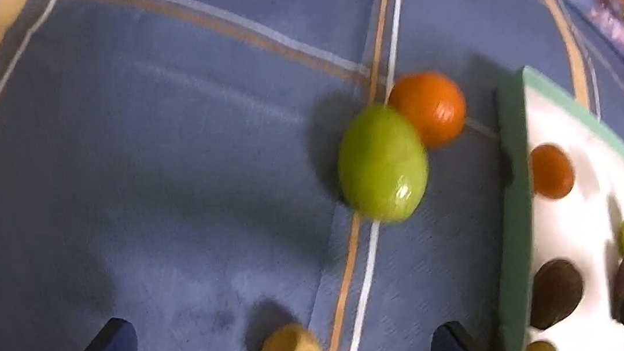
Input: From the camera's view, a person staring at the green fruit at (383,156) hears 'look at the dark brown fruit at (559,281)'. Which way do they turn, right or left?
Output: Right
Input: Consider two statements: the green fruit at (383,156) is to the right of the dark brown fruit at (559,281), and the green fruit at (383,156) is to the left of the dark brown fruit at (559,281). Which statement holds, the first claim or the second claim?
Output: The second claim
